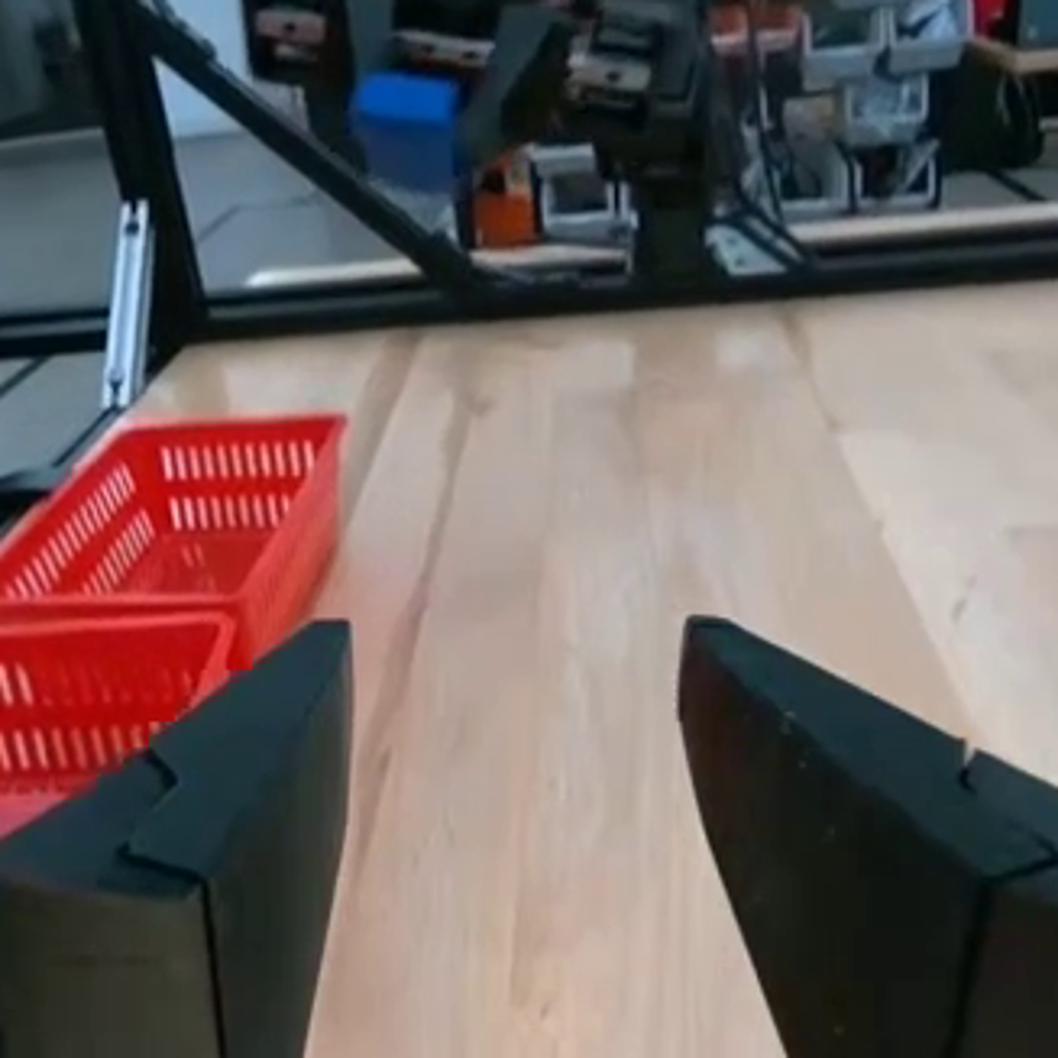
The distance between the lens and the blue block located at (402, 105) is 39.1 centimetres.
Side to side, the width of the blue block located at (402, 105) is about 3.9 centimetres.
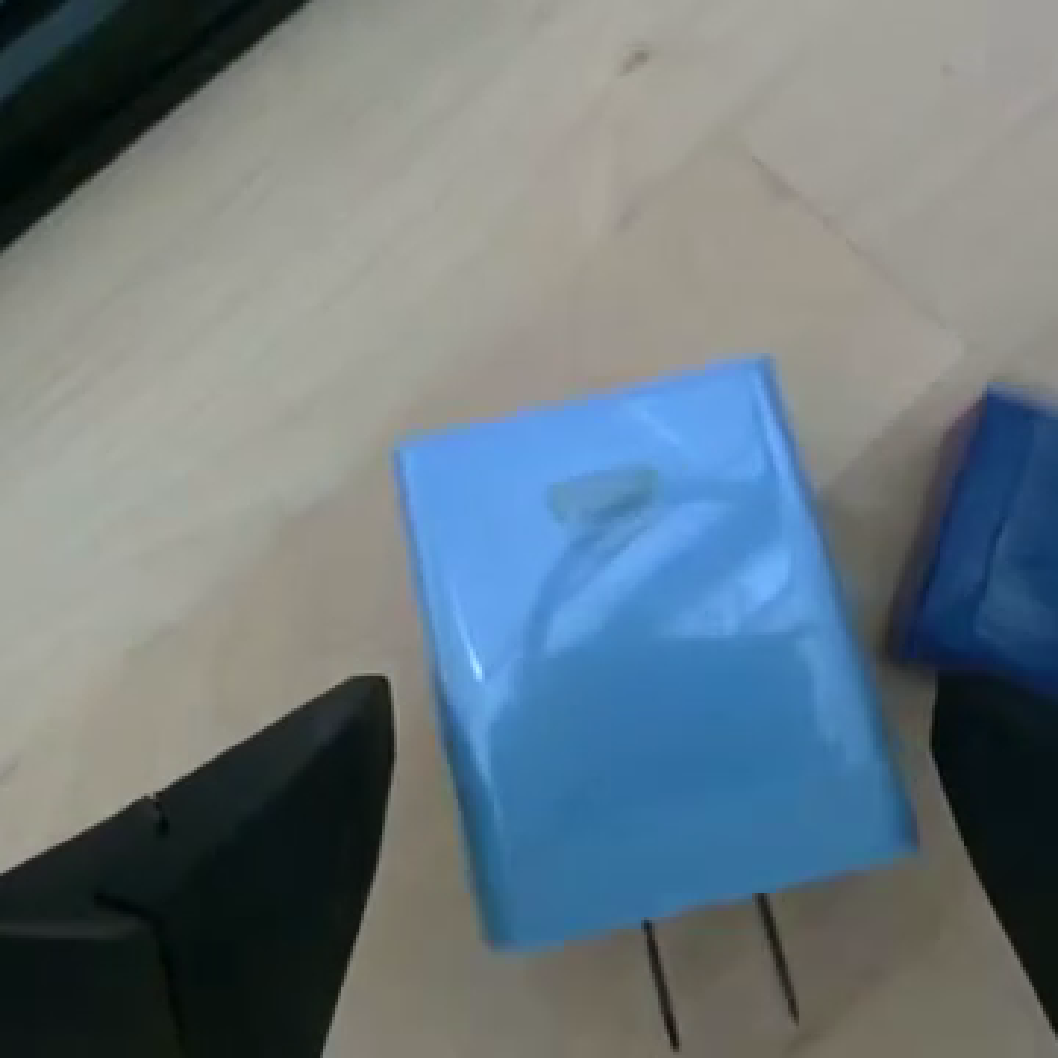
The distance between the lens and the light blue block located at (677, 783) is 9.2 centimetres.
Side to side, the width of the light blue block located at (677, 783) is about 4.2 centimetres.
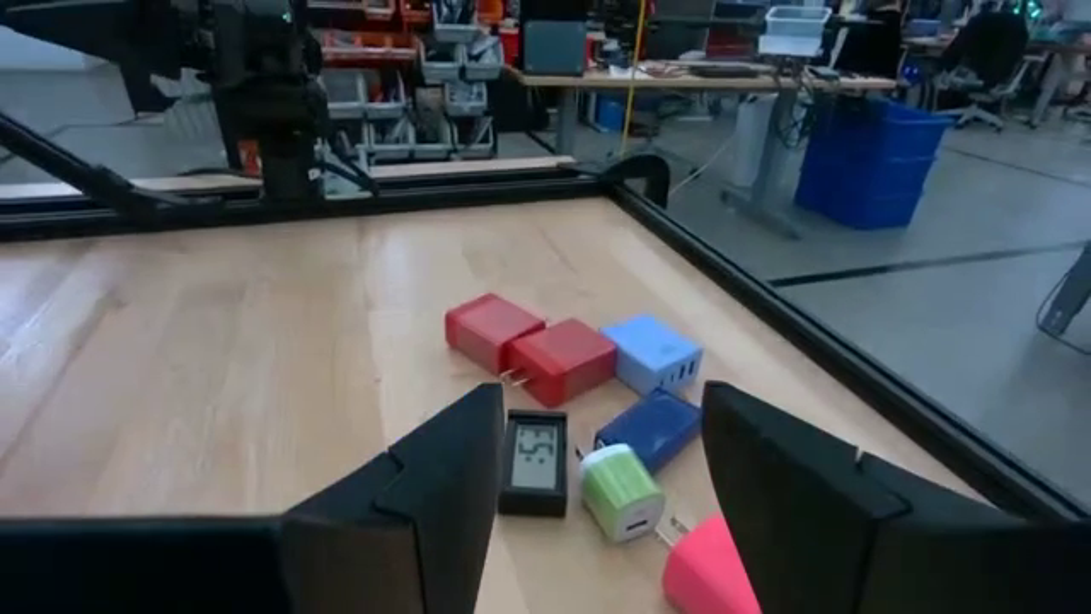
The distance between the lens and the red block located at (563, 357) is 34.3 centimetres.
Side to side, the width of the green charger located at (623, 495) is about 3.3 centimetres.
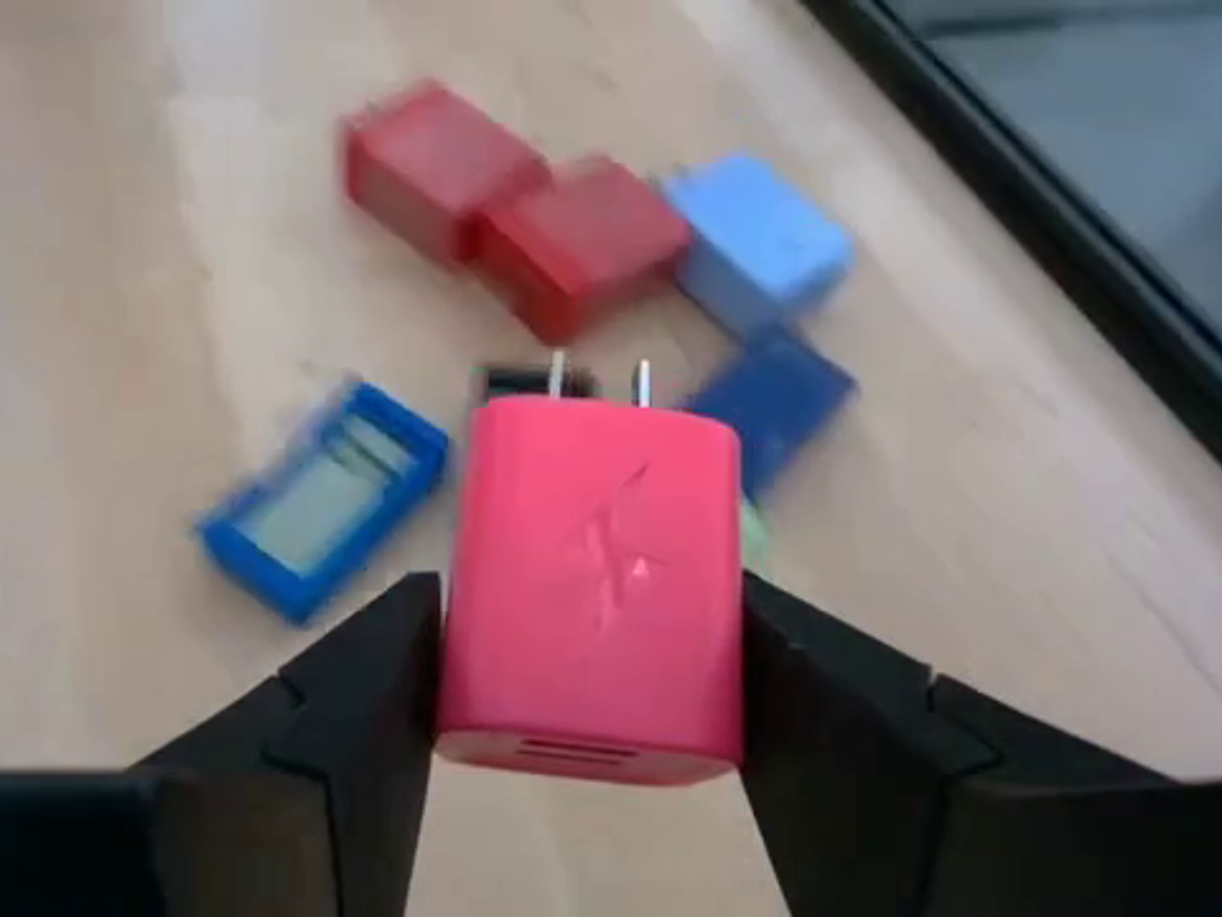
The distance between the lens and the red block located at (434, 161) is 26.2 centimetres.
